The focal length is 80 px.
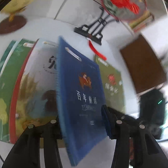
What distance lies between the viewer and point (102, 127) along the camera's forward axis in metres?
0.158

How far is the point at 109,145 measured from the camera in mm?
181

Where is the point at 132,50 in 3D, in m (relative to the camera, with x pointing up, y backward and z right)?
(0.250, -0.469, 0.354)

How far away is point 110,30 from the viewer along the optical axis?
1.266 feet

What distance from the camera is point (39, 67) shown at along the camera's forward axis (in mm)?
129

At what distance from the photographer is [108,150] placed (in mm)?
173

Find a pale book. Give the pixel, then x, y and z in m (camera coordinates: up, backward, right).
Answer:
[35, 82], at (0.002, -0.117, -0.081)

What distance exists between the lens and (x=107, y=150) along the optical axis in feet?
0.560

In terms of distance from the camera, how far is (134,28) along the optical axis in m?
0.378

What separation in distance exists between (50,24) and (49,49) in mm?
195

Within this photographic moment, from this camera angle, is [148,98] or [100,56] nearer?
[148,98]

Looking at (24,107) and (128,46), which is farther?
(128,46)

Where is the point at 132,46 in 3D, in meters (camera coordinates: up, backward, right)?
(0.283, -0.467, 0.360)

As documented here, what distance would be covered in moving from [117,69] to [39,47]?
36.1cm

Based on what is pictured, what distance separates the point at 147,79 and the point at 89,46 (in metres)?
0.393

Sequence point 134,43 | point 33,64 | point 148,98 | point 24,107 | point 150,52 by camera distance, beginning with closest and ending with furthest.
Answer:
point 24,107, point 33,64, point 148,98, point 150,52, point 134,43

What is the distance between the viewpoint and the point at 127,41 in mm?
476

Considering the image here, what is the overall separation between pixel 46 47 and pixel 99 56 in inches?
8.79
